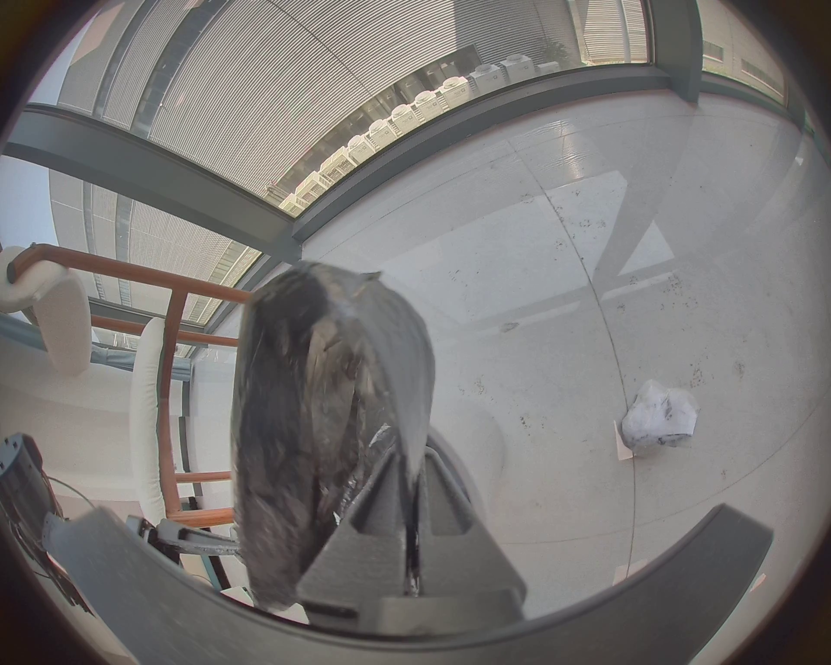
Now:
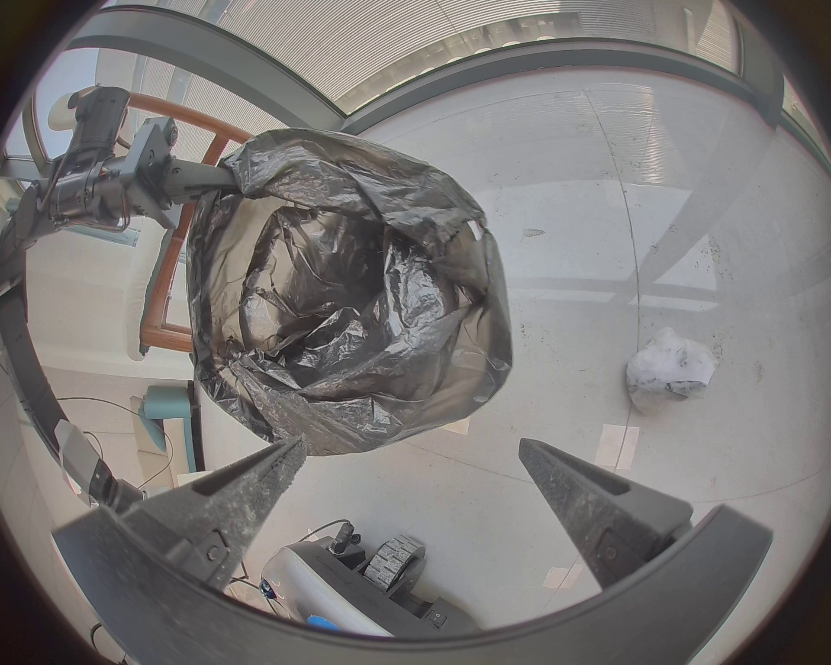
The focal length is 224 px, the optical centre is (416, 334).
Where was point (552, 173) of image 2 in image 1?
[510, 259]
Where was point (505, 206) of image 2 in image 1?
[475, 304]
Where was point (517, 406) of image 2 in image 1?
[536, 486]
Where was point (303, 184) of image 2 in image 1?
moved
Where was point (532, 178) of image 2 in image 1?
[493, 269]
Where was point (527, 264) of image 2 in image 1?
[511, 360]
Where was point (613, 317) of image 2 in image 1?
[599, 387]
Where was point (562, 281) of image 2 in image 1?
[547, 368]
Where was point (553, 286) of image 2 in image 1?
[539, 375]
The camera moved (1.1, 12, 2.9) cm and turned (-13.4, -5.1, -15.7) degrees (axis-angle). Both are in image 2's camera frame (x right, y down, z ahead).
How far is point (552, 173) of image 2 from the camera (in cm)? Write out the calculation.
In image 1: (510, 259)
Lens distortion: too large to triangulate
Depth by eye ≈ 31.0 cm
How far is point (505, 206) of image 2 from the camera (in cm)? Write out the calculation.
In image 1: (475, 304)
Lens distortion: too large to triangulate
Depth by eye ≈ 35.6 cm
